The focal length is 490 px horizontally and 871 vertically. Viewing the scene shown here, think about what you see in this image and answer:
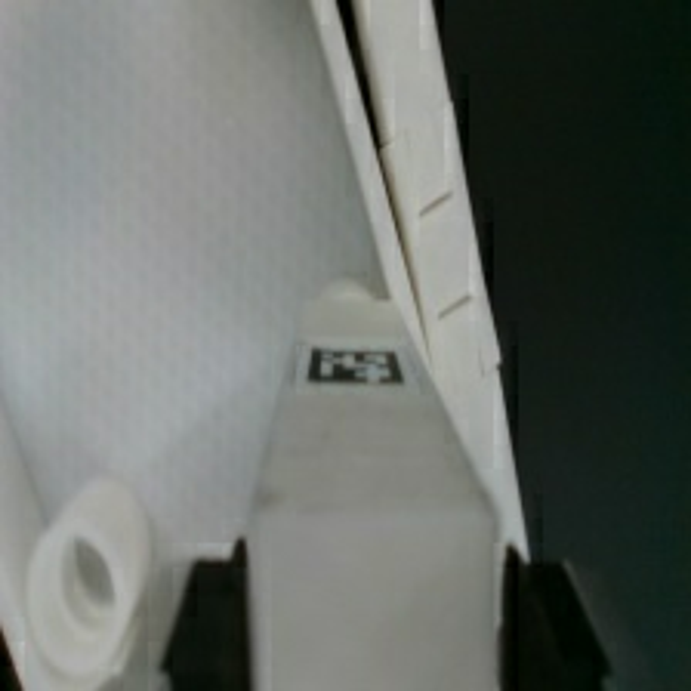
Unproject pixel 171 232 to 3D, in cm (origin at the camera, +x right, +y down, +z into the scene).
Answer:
(-6.7, -2.3, 18.3)

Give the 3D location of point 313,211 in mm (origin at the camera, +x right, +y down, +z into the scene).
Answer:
(-14, -27, 184)

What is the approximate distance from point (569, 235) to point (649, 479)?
68 millimetres

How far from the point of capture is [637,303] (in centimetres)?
19.3

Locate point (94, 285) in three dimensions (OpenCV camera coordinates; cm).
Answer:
(-9.6, -1.2, 18.4)

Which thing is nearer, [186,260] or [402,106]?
[402,106]

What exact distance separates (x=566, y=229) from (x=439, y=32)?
0.214 ft

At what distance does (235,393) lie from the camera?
7.48 inches

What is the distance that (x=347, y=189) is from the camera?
18.3 cm

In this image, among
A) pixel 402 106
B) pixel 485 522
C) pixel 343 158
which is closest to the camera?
pixel 485 522

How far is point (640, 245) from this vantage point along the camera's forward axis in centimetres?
19.1

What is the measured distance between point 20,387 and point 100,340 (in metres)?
0.03

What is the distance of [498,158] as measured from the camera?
0.19 m

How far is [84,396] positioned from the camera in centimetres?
18.8

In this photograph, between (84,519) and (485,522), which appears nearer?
(485,522)

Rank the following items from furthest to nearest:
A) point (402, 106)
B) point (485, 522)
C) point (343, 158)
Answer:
point (343, 158) → point (402, 106) → point (485, 522)

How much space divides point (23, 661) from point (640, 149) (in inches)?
10.09

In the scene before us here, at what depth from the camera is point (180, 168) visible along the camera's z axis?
180 millimetres

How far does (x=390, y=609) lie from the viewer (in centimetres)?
6.9

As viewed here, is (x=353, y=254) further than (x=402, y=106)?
Yes

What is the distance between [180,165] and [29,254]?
5.9 cm

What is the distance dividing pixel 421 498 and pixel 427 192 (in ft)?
0.34

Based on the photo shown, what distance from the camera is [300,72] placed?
0.585 ft
